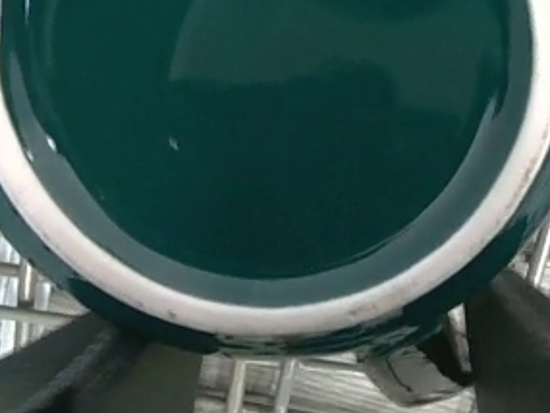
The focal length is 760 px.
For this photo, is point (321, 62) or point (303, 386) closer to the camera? Point (321, 62).
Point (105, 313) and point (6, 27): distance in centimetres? ~3.6cm.
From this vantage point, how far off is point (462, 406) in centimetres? ~20.6cm.
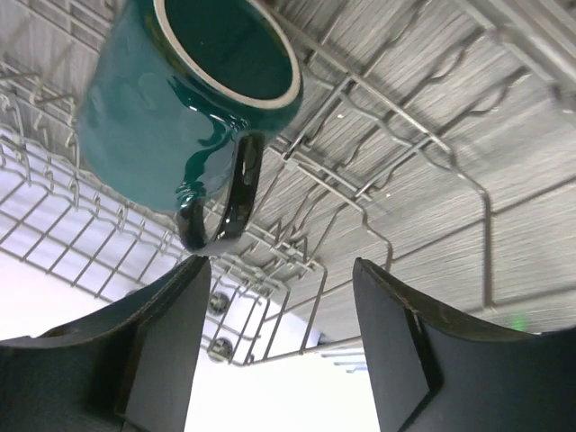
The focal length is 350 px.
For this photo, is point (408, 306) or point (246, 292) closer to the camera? Point (408, 306).
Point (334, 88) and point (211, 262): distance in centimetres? ~30.3cm.
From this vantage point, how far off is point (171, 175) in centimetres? ~16.3cm.
